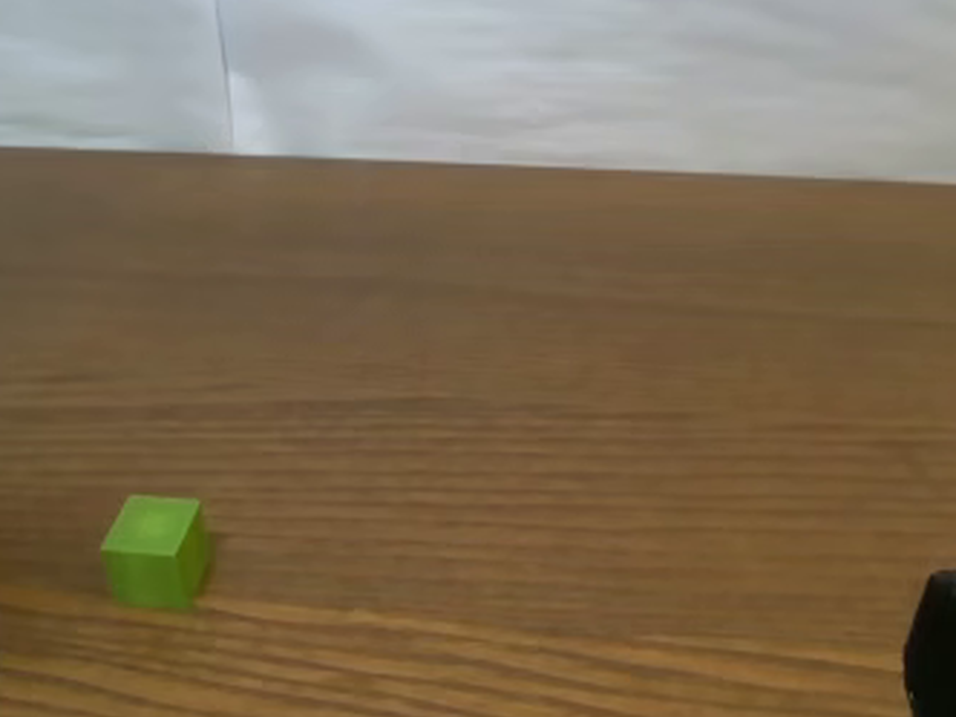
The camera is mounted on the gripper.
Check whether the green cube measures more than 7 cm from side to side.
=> No.
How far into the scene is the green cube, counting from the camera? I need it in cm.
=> About 30.4 cm.
